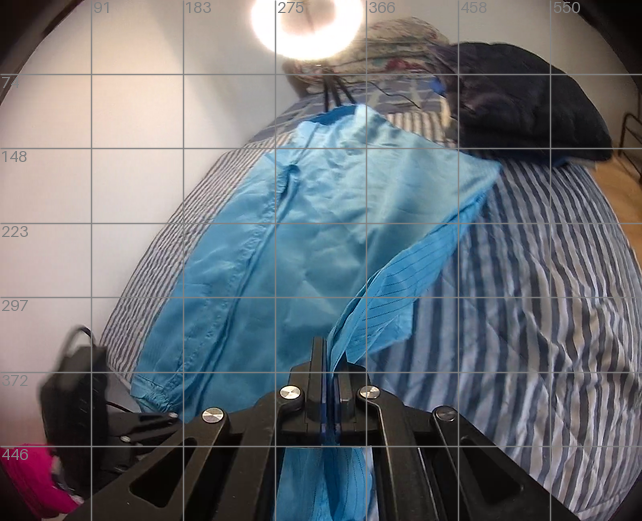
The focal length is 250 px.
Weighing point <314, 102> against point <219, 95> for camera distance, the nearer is point <219, 95>.
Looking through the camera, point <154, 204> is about 544 millimetres away.
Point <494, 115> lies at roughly 211 millimetres from the camera.
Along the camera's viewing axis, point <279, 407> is 68 millimetres out.
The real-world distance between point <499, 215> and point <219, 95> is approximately 899 millimetres.
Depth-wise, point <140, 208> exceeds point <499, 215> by 274 millimetres.
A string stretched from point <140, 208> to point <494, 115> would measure 767 millimetres.
